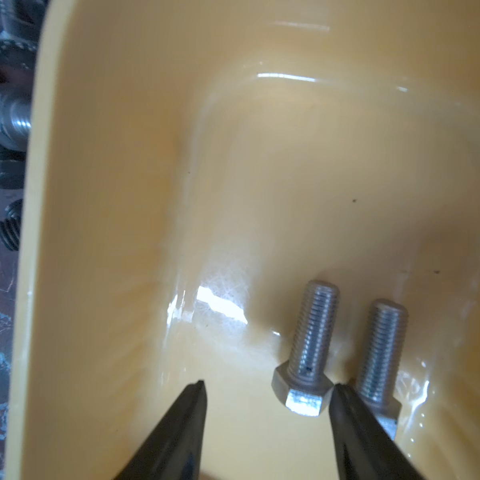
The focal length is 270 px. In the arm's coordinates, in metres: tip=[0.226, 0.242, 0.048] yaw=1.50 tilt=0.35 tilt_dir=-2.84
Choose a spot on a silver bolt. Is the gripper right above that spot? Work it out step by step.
Silver bolt: pixel (303, 385)
Where the gripper would land: (277, 340)
Gap right in the picture ≈ 0.013 m
Gap up in the picture ≈ -0.009 m
Picture right, in the arm's axes = (cos(yaw), sin(yaw)) = (cos(1.50), sin(1.50)) = (0.071, 0.997)
Picture up, in the arm's axes = (-sin(yaw), cos(yaw)) = (-0.997, 0.071)
Move = gap right × picture right + gap up × picture up = 0.013 × (0.071, 0.997) + (-0.009) × (-0.997, 0.071) = (0.010, 0.012) m
Goal = tip + move = (0.226, 0.242) + (0.010, 0.012) = (0.236, 0.254) m
Distance to move = √(0.010² + 0.012²) = 0.016 m
Lined up (within 0.02 m)? 0.016 < 0.02, so yes
